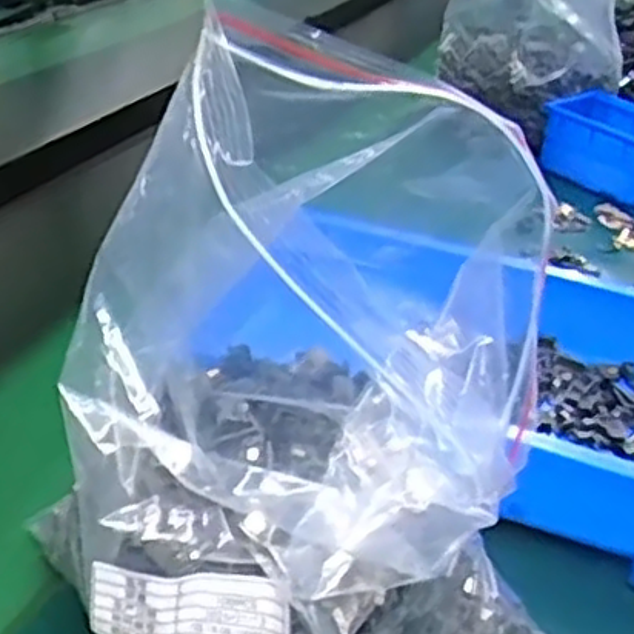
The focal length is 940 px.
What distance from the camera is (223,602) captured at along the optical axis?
0.33 m

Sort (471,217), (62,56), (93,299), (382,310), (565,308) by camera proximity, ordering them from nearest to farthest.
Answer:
(93,299), (471,217), (382,310), (565,308), (62,56)

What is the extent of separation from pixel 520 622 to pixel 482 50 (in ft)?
2.45

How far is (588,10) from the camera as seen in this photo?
99.3 cm

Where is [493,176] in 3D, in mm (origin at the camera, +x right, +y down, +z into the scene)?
(68, -54, 356)

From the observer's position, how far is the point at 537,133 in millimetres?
1040

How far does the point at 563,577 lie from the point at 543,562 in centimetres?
1.2

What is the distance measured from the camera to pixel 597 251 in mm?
850

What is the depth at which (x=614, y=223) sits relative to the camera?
35.32 inches

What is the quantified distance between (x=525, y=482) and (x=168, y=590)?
222 mm

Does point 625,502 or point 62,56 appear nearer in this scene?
point 625,502

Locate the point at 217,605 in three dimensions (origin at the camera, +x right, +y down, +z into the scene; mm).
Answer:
(-34, 100, 334)

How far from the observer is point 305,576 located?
0.34 metres

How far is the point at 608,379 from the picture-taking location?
2.017 feet

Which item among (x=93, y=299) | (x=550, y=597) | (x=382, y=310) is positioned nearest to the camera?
(x=93, y=299)

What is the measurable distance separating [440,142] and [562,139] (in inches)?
26.55

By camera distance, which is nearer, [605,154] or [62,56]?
[605,154]

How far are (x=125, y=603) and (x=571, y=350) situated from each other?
401 mm

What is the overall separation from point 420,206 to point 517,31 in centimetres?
74.0

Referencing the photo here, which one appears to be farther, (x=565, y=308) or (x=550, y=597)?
(x=565, y=308)

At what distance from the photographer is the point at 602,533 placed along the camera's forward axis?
484 mm

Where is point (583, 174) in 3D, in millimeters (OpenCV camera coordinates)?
(276, -147, 954)

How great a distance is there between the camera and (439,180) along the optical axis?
14.44 inches
